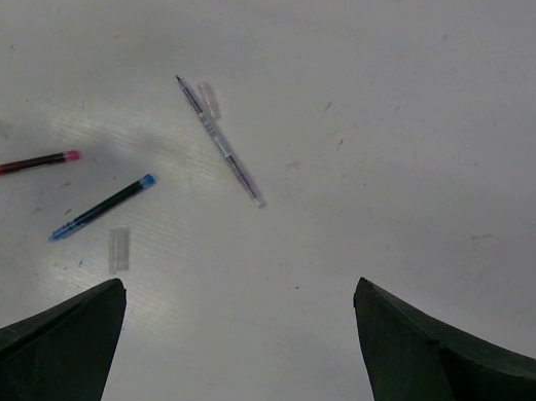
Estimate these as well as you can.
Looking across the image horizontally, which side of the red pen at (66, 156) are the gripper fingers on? right
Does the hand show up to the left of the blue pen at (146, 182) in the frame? no
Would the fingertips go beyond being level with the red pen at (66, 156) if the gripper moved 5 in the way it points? no
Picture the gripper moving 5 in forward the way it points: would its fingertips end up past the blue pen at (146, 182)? no
